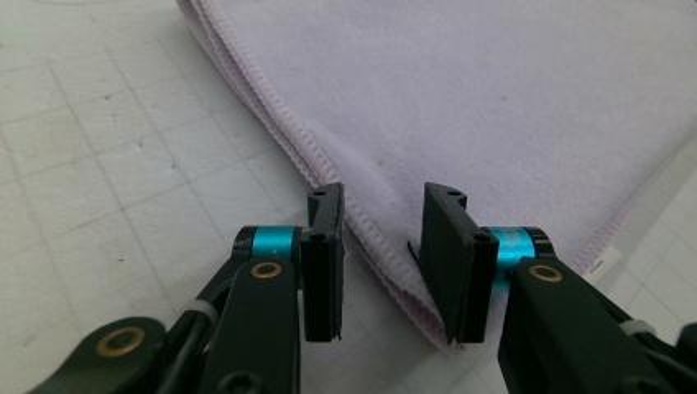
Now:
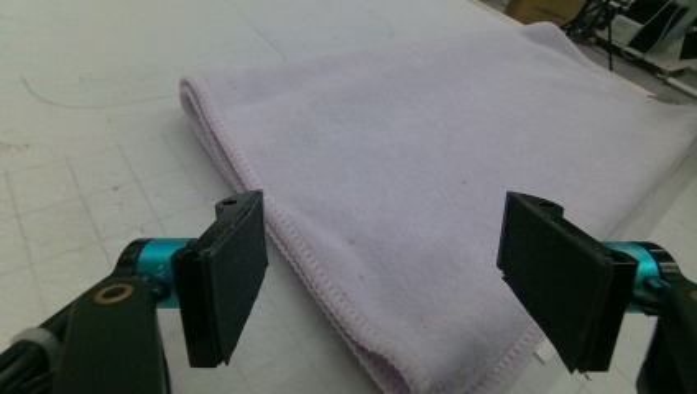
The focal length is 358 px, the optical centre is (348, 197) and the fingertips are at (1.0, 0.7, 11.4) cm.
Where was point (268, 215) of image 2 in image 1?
[286, 130]
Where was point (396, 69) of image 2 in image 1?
out of view
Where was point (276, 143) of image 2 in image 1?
[292, 48]
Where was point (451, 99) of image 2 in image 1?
[486, 6]
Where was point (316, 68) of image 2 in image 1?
out of view
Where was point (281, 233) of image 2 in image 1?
[302, 151]
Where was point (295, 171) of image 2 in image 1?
[314, 80]
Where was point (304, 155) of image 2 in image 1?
[324, 61]
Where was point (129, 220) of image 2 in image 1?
[125, 133]
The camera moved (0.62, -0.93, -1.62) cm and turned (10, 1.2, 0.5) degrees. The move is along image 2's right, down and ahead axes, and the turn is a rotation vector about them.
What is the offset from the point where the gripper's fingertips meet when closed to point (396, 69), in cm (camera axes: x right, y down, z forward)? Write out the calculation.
In image 1: out of view, so can't triangulate
Estimated depth ≈ 23.6 cm
Right of the camera = (x − centre x) × depth / focal length = (396 − 348) × 23.6 / 358 = 3.2 cm
Down from the camera = (y − centre y) × depth / focal length = (69 − 197) × 23.6 / 358 = -8.4 cm
Offset = (right, down, depth) − fingertips = (3.2, -8.4, 23.6) − (1.0, 0.7, 11.4) = (2.2, -9.1, 12.2) cm
Between the fingers? no
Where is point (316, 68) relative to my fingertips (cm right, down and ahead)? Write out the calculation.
In image 1: out of view, so can't triangulate
Estimated depth ≈ 21.0 cm
Right of the camera = (x − centre x) × depth / focal length = (316 − 348) × 21.0 / 358 = -1.9 cm
Down from the camera = (y − centre y) × depth / focal length = (68 − 197) × 21.0 / 358 = -7.6 cm
Offset = (right, down, depth) − fingertips = (-1.9, -7.6, 21.0) − (1.0, 0.7, 11.4) = (-2.9, -8.3, 9.6) cm
Between the fingers? no
